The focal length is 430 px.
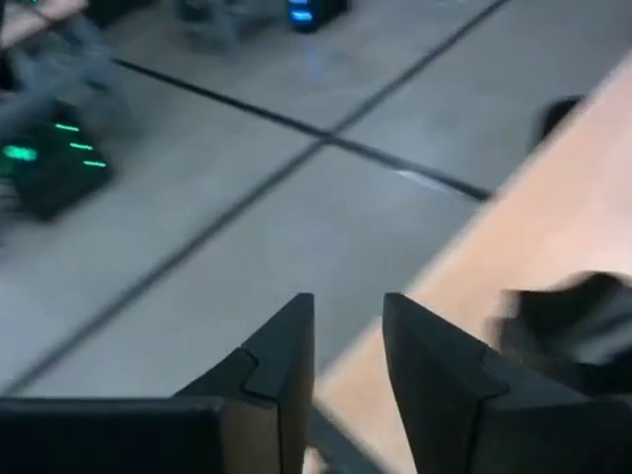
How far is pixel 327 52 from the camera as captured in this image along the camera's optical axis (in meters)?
2.780

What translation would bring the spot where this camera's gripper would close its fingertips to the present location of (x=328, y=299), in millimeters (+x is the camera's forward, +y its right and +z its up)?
(1302, 32, -187)

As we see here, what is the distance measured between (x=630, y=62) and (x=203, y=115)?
252.1cm

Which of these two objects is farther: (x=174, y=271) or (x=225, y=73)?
(x=225, y=73)

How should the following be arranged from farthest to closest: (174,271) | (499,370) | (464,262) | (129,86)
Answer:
(129,86) → (174,271) → (464,262) → (499,370)

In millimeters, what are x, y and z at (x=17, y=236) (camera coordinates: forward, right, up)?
(2221, -1576, 3)

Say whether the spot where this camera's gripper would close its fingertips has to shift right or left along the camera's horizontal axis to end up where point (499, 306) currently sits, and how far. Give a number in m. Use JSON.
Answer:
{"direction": "right", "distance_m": 0.086}

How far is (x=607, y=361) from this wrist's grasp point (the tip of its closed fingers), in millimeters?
113

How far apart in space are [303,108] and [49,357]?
166.4cm

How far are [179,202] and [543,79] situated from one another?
177.9 centimetres

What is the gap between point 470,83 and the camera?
6.835 ft

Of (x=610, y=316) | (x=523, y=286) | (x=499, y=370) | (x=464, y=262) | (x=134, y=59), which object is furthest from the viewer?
(x=134, y=59)

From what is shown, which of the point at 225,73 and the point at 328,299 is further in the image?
the point at 225,73

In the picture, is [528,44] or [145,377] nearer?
[145,377]

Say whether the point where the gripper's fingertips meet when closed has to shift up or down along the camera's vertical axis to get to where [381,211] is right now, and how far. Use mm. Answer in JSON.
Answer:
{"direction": "up", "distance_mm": 118}

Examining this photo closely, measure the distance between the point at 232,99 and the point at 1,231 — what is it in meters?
1.494

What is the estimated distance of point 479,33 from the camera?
2.412 meters

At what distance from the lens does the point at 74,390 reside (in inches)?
55.94

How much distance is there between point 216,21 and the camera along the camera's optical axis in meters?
3.163

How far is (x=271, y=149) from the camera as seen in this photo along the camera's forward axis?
2127mm

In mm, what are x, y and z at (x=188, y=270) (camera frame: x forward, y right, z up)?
(1684, -503, -133)

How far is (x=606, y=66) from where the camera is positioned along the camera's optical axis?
1905mm

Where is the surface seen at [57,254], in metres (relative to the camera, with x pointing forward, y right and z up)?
(2.009, -1.234, -0.085)

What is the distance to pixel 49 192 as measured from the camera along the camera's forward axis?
2174 mm

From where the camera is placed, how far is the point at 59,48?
2.304 meters

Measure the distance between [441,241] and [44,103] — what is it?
2.026 metres

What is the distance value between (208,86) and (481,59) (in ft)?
5.621
